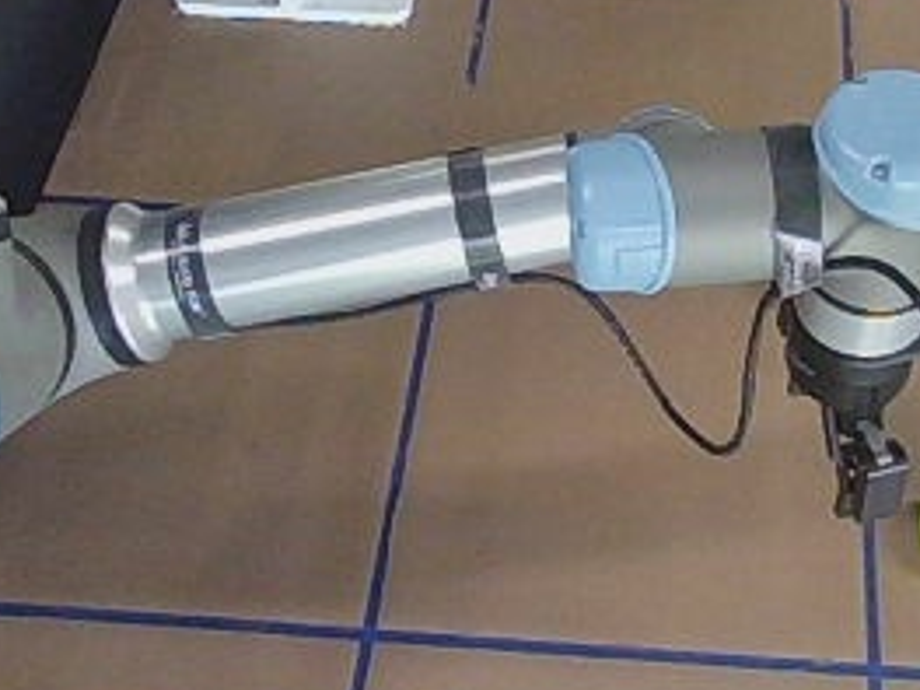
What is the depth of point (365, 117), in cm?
133.6
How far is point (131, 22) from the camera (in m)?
1.407
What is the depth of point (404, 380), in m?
1.154
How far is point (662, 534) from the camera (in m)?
1.069
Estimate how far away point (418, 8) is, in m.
1.418
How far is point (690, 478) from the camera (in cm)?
109.9
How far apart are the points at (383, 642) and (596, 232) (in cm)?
54.7
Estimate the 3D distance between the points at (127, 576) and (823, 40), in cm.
86.9
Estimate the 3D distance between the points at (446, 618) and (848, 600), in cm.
32.2
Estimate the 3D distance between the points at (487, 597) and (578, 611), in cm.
7.4
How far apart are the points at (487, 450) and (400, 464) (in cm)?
7.5
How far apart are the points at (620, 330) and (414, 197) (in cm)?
48.2
